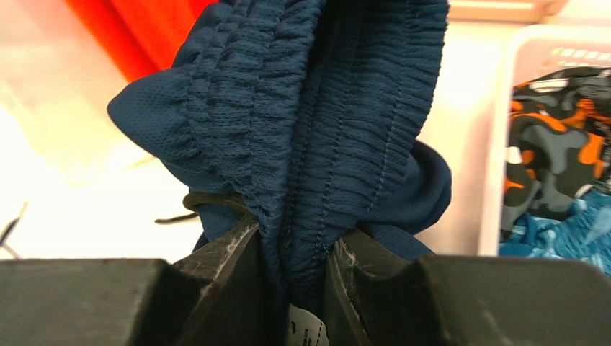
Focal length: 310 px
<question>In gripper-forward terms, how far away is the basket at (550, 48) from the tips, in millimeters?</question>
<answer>The forward distance from the fingertips along the approach axis to the basket at (550, 48) is 205 mm.</answer>
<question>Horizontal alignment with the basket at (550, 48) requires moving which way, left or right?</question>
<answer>Measured against the claw, the basket at (550, 48) lies right.</answer>
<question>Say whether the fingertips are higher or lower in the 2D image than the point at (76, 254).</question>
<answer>In the 2D image, the fingertips appear higher than the point at (76, 254).</answer>
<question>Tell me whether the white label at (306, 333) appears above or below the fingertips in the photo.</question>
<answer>The white label at (306, 333) appears below the fingertips in the photo.</answer>
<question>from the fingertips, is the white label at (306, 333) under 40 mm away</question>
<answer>No</answer>
